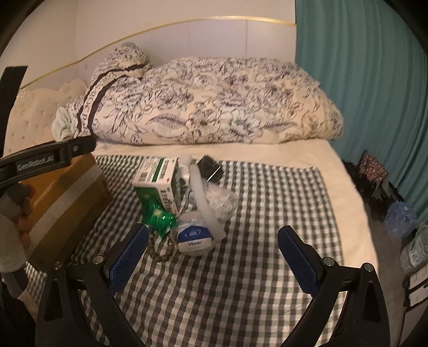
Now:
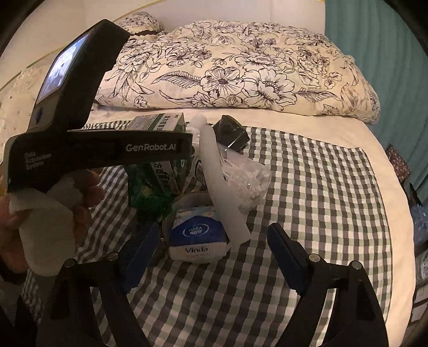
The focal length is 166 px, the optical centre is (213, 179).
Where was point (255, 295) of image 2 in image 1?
[234, 272]
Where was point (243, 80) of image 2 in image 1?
[219, 121]
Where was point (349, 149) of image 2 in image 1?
[304, 169]
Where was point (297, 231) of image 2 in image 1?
[258, 232]
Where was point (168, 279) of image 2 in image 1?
[177, 267]
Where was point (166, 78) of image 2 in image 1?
[158, 119]
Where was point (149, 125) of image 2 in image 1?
[155, 169]
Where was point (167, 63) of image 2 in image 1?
[158, 106]
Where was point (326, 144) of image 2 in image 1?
[285, 168]
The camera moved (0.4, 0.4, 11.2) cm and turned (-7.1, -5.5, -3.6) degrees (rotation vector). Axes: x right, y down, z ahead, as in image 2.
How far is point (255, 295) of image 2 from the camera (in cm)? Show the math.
Match in image 1: (234, 272)
Lens distortion: too large to triangulate
Estimated depth ≈ 13.4 cm
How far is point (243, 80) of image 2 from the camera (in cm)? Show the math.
Match in image 1: (219, 121)
Lens distortion: too large to triangulate
Estimated depth ≈ 33.2 cm
